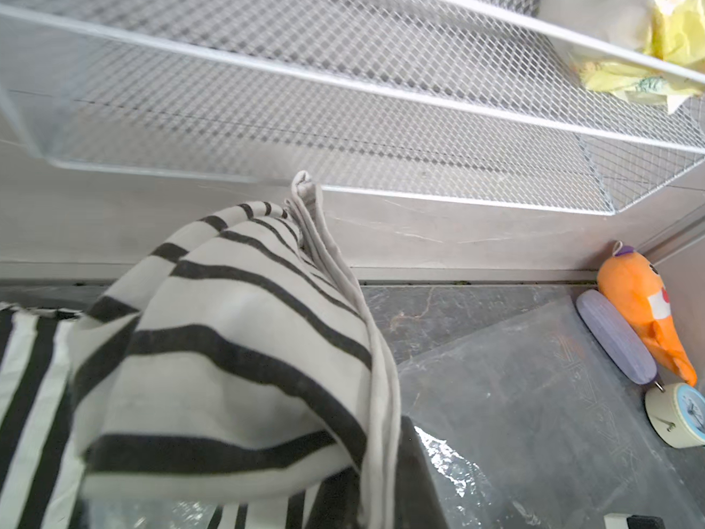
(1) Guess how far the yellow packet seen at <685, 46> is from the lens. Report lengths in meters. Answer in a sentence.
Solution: The camera is separated from the yellow packet seen at <685, 46> by 0.171 meters.
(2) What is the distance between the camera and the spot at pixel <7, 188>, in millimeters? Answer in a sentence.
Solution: Measured from the camera, the spot at pixel <7, 188> is 330 millimeters away.
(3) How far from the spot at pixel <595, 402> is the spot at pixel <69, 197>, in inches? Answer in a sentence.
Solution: In the real scene, the spot at pixel <69, 197> and the spot at pixel <595, 402> are separated by 28.7 inches, point to point.
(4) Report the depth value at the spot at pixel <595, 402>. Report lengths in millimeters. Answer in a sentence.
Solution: Relative to the camera, the spot at pixel <595, 402> sits at a depth of 552 millimeters.
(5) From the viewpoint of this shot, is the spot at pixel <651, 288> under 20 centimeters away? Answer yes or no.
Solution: no
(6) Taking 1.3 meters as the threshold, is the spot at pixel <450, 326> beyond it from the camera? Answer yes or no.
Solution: no
